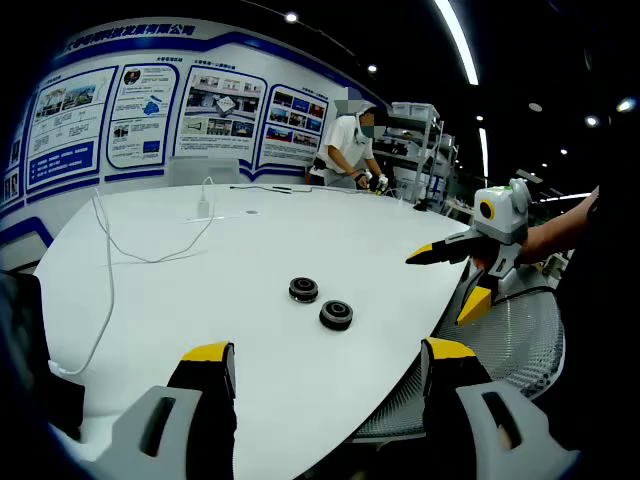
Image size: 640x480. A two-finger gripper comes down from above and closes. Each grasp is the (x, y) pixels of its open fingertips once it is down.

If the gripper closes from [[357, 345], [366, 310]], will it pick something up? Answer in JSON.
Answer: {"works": false, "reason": "misses"}

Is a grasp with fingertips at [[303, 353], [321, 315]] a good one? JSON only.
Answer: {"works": false, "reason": "finger_hits_object"}

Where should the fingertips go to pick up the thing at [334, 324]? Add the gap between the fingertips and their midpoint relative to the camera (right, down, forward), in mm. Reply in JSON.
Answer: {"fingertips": [[312, 311], [358, 324]], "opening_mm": 64, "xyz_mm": [14, 98, 272]}

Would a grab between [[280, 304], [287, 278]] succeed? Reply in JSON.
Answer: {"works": false, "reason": "slips"}

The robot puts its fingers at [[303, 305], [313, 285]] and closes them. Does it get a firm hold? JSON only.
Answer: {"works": true}

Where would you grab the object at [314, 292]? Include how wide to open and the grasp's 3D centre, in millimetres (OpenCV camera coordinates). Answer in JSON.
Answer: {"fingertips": [[282, 289], [323, 296]], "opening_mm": 63, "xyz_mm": [-33, 73, 311]}

